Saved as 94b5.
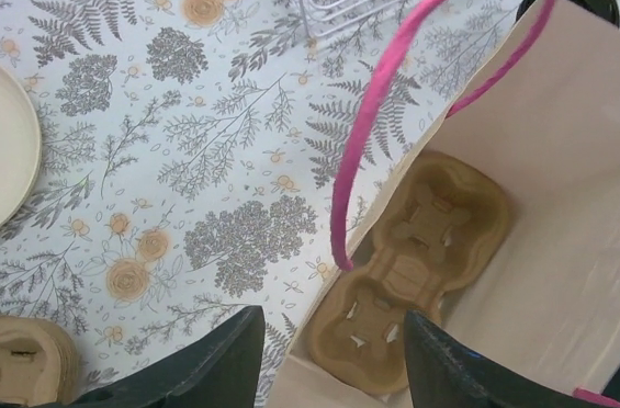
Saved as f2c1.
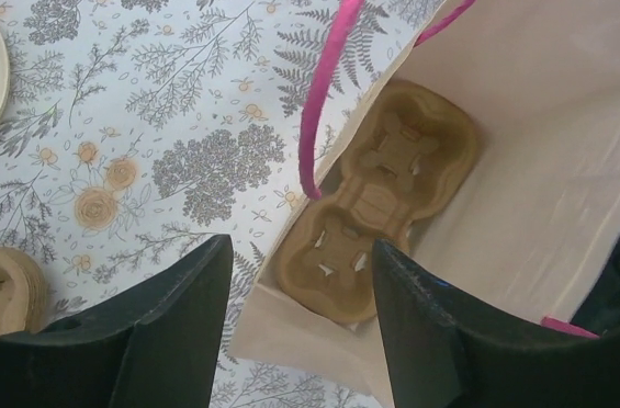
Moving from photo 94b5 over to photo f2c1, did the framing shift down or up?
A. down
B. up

A

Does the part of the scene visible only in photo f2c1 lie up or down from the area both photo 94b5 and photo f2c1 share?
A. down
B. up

A

